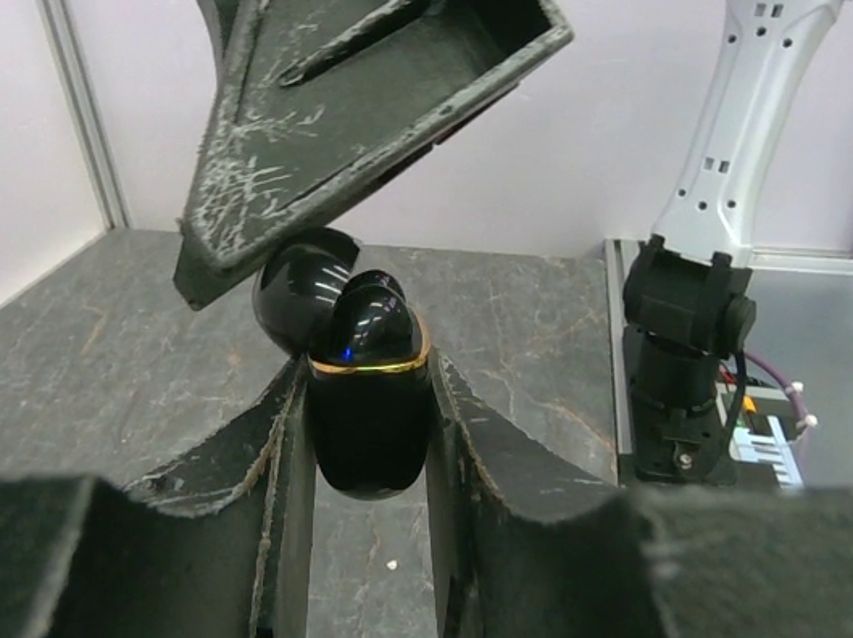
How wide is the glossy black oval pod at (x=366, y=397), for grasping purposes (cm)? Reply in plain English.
It's about 2.4cm across.
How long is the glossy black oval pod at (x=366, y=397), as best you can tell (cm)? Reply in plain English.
4.4cm, roughly.
